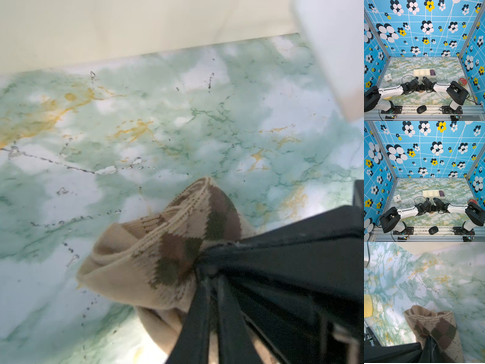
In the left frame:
With depth held fixed, what translation aligns the gripper with the socks at (161, 252)?
Answer:
Left 2.2 centimetres, then up 1.6 centimetres.
What's the distance from my viewpoint to the socks at (161, 252)?
Answer:
9.0 centimetres.
